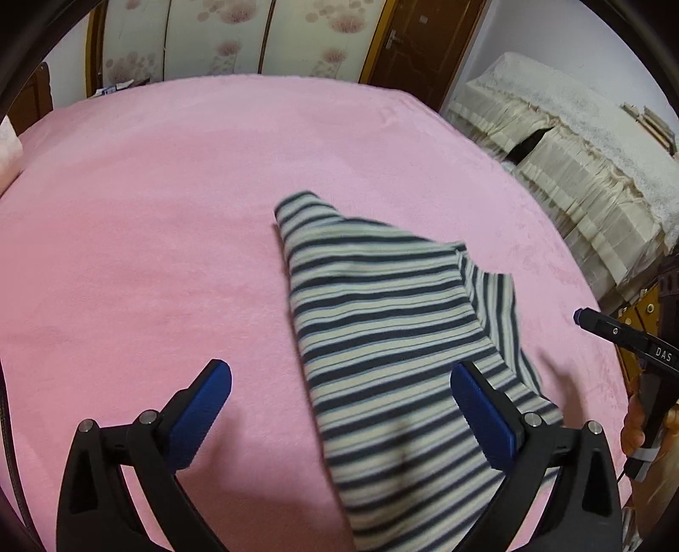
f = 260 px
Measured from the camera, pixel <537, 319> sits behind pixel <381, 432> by 11.4 cm.
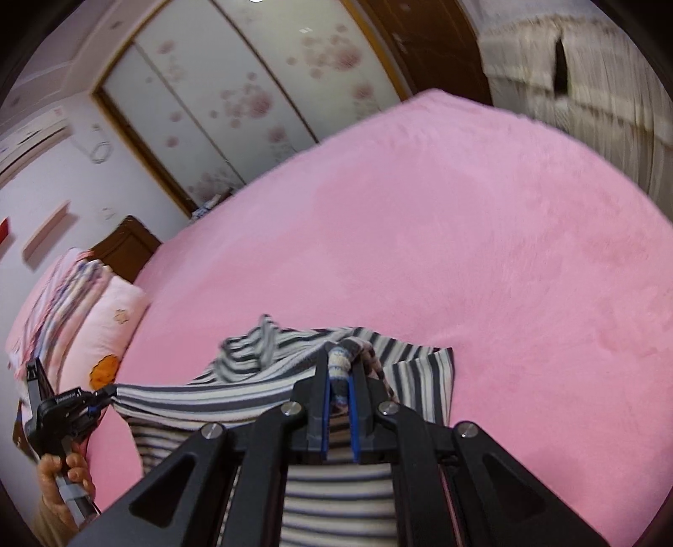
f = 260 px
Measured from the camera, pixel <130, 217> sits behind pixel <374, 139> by 61.7 cm.
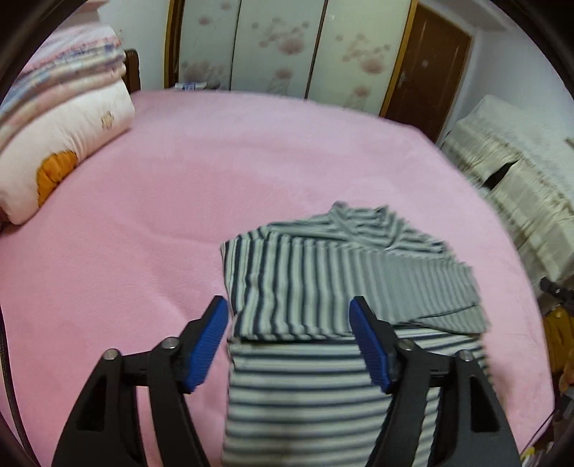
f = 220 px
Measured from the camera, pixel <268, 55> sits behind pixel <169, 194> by 95.2 cm.
